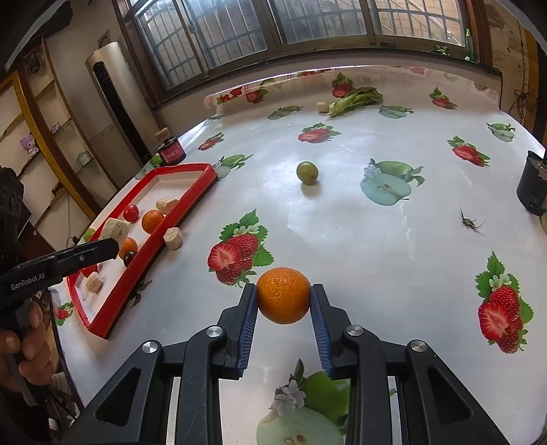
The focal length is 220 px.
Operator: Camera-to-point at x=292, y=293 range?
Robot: about 11.1cm
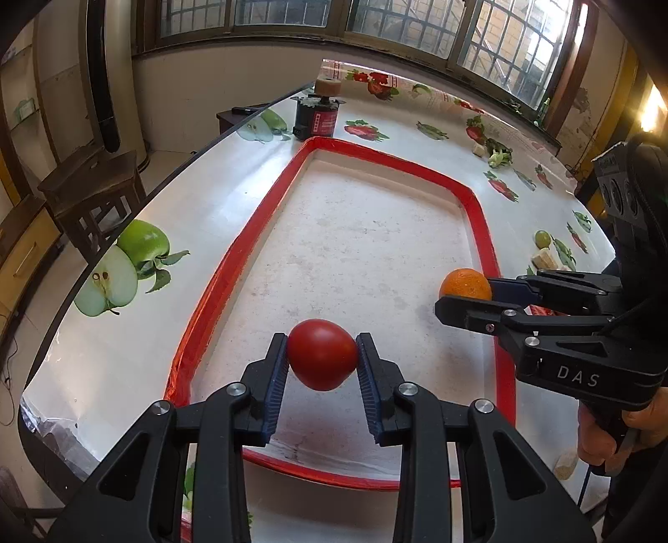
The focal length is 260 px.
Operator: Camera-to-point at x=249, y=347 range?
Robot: about 14.9cm
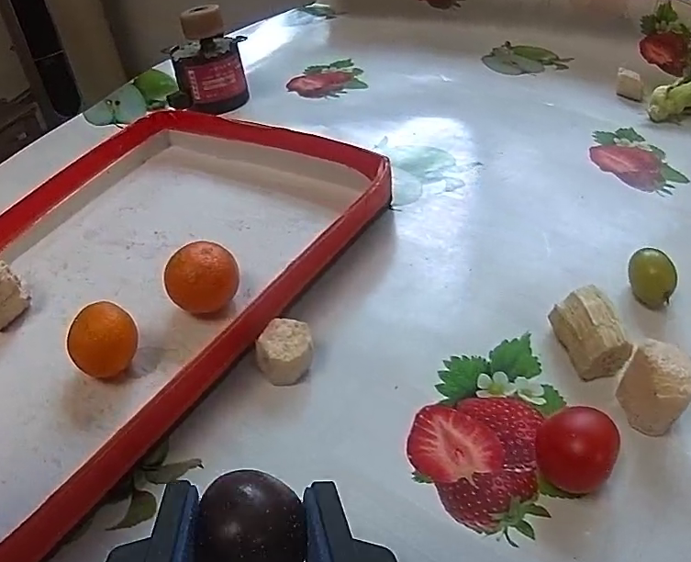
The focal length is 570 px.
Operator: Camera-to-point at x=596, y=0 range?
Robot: about 51.7cm
